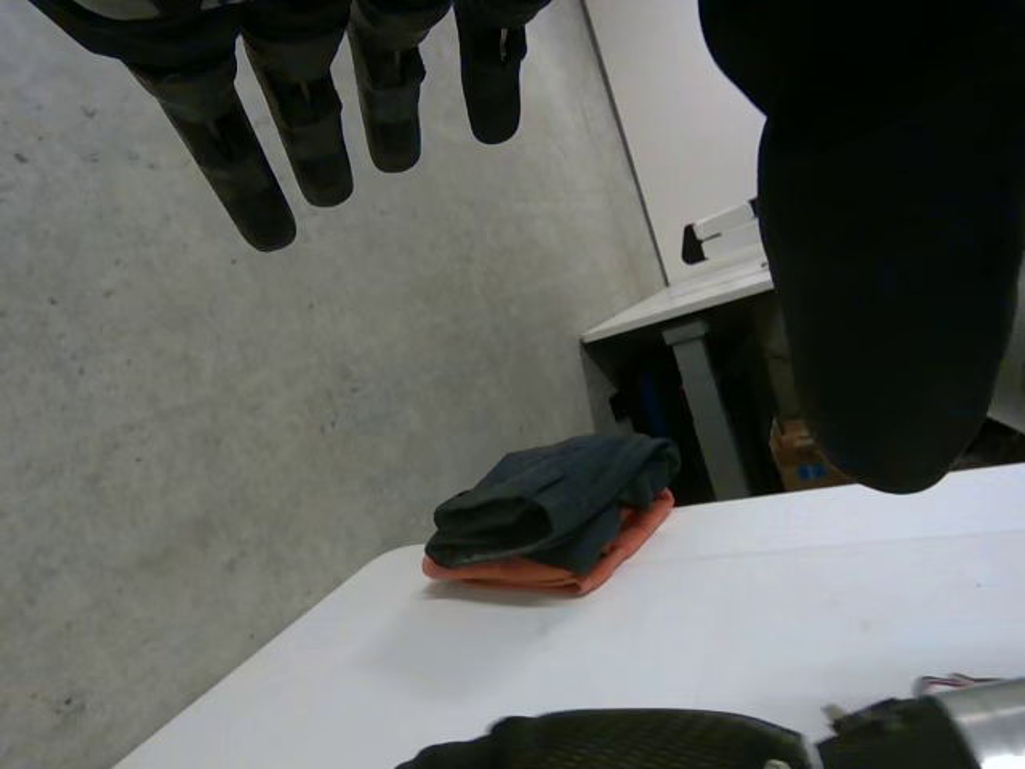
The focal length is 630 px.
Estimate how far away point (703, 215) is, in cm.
249.6
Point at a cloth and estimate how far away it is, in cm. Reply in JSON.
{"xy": [546, 505], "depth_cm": 56.0}
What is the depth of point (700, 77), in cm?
238.7
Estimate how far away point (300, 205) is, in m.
0.967
